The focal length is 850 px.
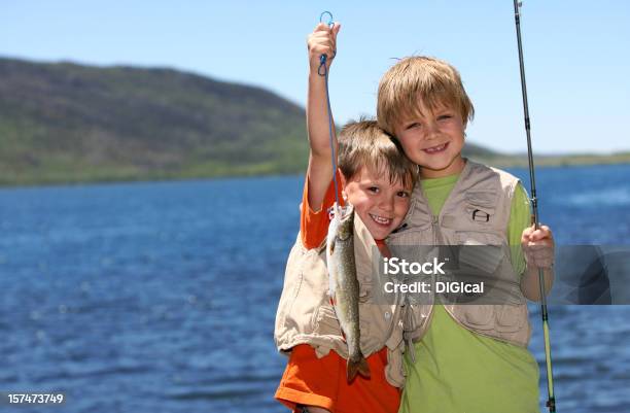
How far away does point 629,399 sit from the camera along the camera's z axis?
47.9 feet

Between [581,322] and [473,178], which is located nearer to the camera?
[473,178]

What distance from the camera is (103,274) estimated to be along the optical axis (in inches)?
1729

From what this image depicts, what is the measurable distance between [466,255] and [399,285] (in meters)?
0.39

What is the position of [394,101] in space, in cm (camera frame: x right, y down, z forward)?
(44, -58, 466)

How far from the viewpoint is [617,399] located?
1470 centimetres

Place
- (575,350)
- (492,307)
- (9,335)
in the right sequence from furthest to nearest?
(9,335)
(575,350)
(492,307)

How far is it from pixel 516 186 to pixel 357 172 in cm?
88

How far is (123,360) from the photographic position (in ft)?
69.1

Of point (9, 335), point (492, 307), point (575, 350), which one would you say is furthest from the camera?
point (9, 335)

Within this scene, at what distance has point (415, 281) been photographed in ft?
15.1

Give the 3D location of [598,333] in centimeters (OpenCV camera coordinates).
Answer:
(668, 298, 1997)

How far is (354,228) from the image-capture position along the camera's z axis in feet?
15.3

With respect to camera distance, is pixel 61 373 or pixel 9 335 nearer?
pixel 61 373

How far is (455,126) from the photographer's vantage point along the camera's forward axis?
466 centimetres

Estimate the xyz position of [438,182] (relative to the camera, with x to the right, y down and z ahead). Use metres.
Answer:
(0.69, -0.13, 4.73)

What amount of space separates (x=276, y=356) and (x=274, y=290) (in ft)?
37.4

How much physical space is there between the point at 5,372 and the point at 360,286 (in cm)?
1808

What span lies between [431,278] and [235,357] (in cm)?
1613

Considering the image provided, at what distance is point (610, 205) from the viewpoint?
7288 centimetres

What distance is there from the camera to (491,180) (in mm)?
4527

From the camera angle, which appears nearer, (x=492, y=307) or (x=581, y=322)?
(x=492, y=307)

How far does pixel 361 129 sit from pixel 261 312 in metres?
21.8
